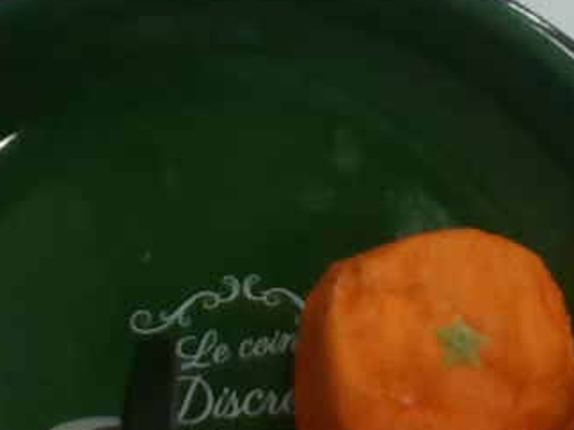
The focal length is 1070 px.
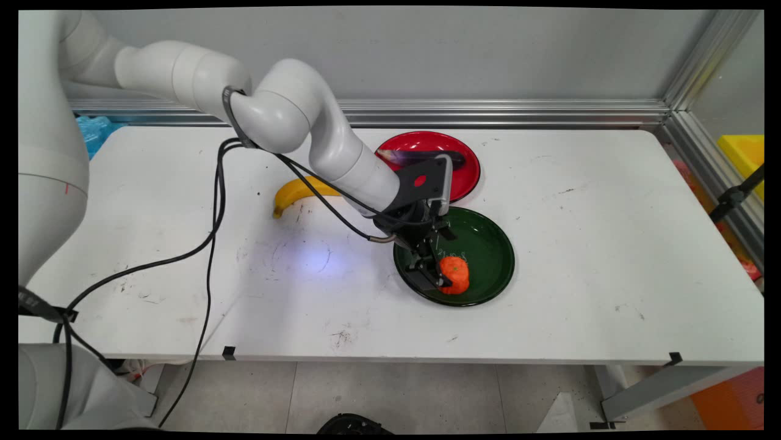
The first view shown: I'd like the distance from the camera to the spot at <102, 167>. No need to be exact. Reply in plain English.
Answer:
The spot at <102, 167> sits about 11 inches away.
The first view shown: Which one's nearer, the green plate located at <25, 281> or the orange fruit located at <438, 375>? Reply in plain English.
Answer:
That would be the orange fruit.
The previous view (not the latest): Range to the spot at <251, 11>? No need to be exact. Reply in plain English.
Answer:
Estimated at 10 inches.
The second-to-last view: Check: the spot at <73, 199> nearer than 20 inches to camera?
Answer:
Yes
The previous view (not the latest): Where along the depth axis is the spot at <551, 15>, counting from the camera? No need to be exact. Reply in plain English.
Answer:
About 11 inches from the camera.
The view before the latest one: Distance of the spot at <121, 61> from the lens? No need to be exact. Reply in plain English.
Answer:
Its depth is about 10 inches.
